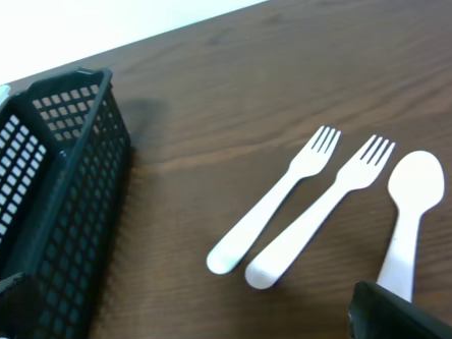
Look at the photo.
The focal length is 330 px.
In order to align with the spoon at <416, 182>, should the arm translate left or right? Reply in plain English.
Right, I think.

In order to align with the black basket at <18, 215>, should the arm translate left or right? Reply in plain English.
Left, I think.

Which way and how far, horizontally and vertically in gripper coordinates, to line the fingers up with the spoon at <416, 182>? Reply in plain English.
The sideways and vertical offset from the gripper's axis to the spoon at <416, 182> is 16.4 cm right and 3.0 cm down.

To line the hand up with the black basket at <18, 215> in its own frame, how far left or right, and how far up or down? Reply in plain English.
It's 17.1 cm left and 9.1 cm down in the gripper's frame.

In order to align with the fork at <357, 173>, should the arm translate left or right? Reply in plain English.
Right, I think.

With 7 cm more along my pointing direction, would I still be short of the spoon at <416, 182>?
Yes.

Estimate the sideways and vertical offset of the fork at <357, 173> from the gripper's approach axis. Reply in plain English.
The in-plane displacement from the gripper axis to the fork at <357, 173> amounts to 13.0 cm right and 3.2 cm down.

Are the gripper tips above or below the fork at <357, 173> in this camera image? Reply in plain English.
In the camera image, the gripper tips are below the fork at <357, 173>.

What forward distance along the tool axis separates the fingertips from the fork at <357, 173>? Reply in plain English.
Still 17.1 cm.

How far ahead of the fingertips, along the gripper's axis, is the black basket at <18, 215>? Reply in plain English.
20.4 cm along the approach axis.

